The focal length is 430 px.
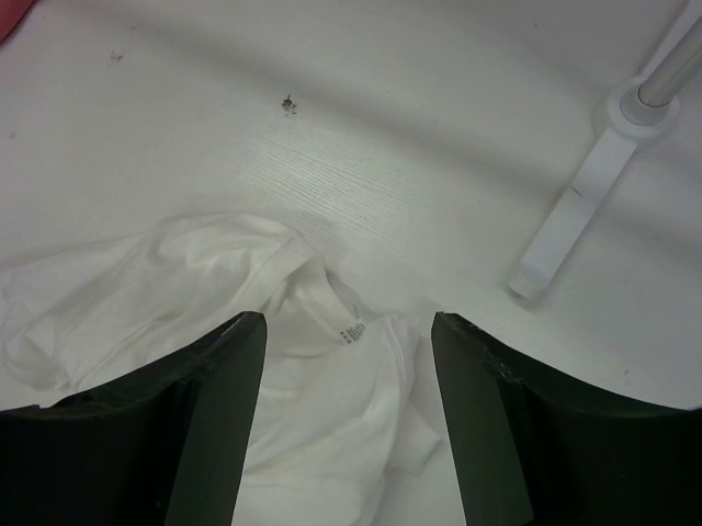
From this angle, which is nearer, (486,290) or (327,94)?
(486,290)

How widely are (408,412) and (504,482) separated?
29.1 cm

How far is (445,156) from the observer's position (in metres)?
0.392

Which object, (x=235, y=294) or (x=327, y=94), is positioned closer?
(x=235, y=294)

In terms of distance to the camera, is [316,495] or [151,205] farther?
[151,205]

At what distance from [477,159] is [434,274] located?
11.2cm

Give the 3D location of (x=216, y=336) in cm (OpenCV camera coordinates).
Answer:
(-3.5, 2.0, 11.4)

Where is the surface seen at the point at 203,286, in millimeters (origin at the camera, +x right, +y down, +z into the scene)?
(-116, 20, 348)

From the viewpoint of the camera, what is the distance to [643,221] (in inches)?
14.28

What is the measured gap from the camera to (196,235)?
1.176 feet

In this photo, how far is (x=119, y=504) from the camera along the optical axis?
0.063 metres

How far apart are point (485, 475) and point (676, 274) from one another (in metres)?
0.357

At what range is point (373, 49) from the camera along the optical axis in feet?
1.364

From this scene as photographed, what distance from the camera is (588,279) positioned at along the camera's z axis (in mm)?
361

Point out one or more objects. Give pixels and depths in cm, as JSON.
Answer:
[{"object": "t-shirt", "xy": [318, 404], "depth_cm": 28.1}]

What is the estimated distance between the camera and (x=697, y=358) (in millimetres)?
343

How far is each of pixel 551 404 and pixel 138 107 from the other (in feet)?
1.569

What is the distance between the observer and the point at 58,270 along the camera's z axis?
418 mm
